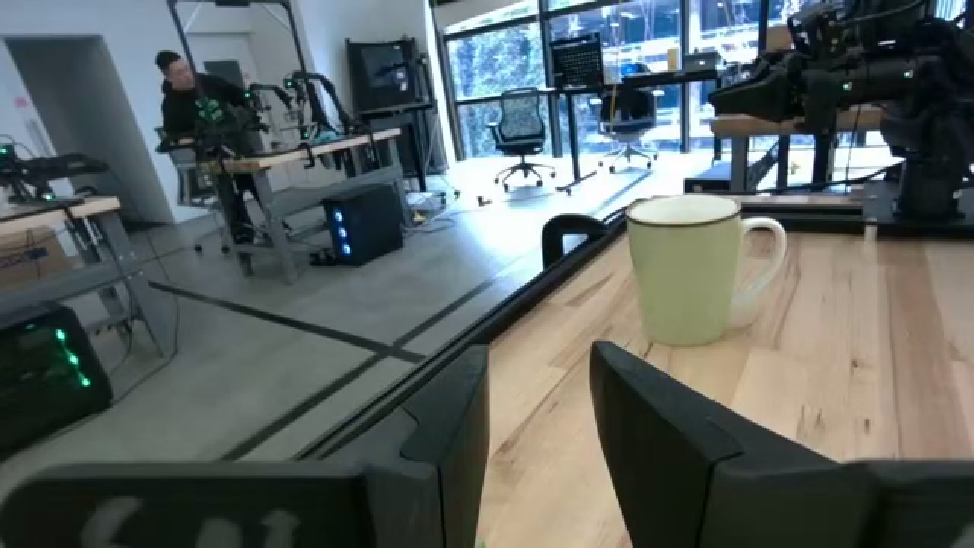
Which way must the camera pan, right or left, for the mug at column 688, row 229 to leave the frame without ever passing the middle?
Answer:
left
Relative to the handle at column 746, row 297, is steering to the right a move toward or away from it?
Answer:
toward
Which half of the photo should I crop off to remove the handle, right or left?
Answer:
right
